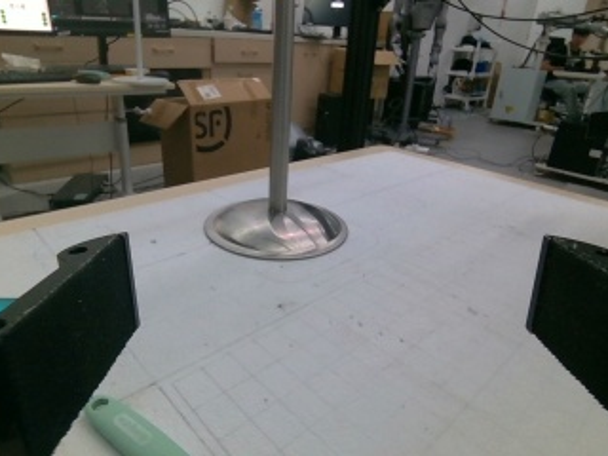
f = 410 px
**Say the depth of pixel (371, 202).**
0.53 m.

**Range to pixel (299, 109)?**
3.42 m.

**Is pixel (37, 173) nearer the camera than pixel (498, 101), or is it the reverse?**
Pixel (37, 173).

